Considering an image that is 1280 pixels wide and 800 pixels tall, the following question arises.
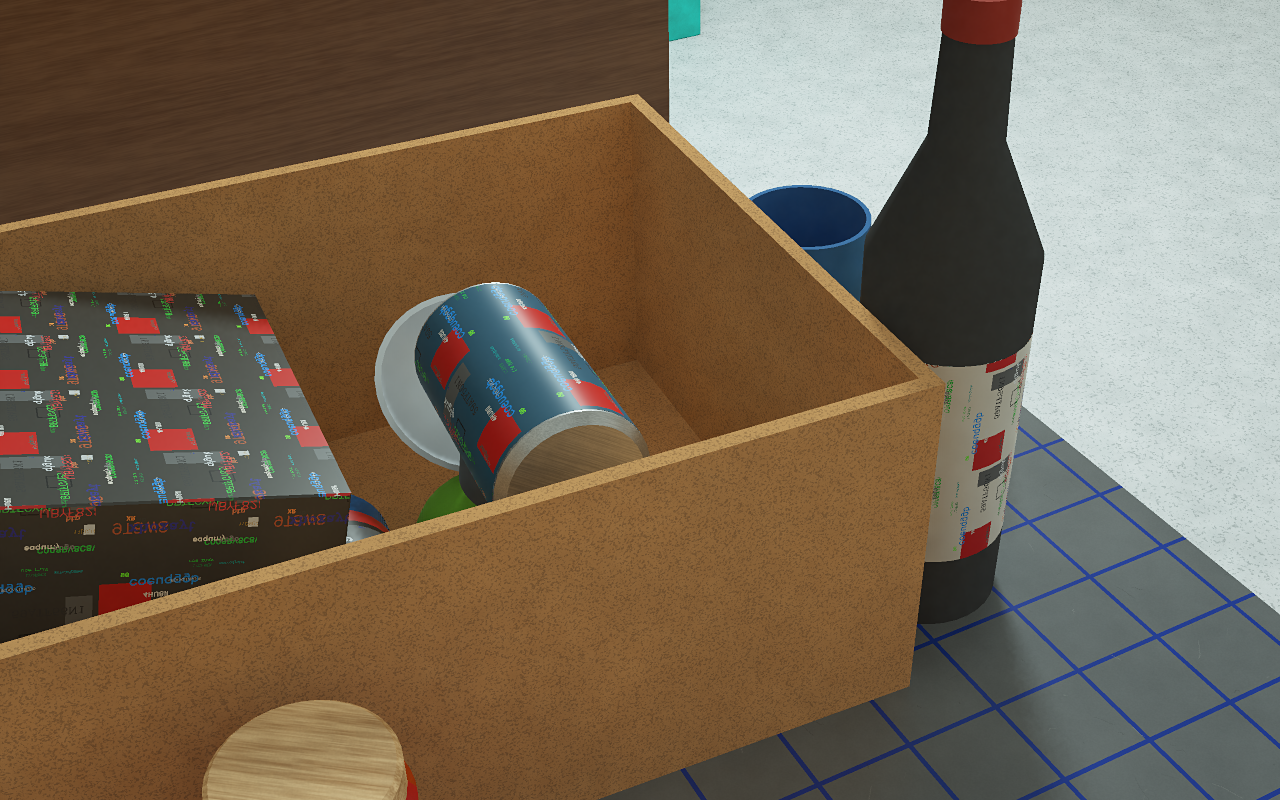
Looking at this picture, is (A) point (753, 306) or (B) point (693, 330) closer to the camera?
(A) point (753, 306)

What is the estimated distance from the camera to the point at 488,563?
1.803 feet

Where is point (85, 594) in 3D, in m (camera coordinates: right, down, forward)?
(-0.203, 0.071, 0.556)

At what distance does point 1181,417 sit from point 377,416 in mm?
1499

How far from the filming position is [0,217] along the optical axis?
3.299 ft

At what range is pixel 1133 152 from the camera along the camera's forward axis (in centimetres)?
270.3

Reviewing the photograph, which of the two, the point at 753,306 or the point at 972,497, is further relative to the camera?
the point at 753,306

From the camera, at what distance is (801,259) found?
0.677 meters

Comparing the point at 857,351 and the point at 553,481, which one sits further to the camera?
the point at 857,351

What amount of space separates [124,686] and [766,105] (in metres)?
2.501

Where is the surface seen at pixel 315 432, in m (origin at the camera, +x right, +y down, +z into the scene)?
(-0.133, 0.013, 0.624)

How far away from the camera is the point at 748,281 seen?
2.397 feet

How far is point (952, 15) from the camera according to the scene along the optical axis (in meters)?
0.583

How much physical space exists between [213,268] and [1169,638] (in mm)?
500

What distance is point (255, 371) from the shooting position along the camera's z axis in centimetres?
66.8

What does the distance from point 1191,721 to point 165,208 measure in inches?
21.05

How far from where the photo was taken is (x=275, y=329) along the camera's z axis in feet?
2.623
